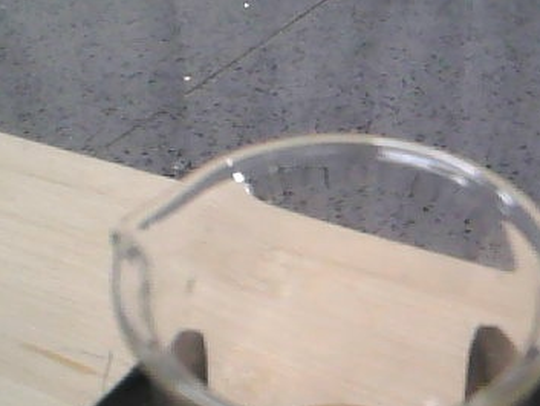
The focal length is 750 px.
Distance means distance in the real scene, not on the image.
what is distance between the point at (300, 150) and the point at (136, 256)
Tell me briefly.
Estimated: 24 mm.
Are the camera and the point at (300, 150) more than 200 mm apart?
no
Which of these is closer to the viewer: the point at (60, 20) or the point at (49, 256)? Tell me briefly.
Pretty sure it's the point at (49, 256).
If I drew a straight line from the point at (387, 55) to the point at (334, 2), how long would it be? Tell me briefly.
83 mm
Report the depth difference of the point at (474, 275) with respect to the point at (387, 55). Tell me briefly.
Estimated -243 mm.
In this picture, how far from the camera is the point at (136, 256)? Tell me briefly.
Depth: 86 mm.
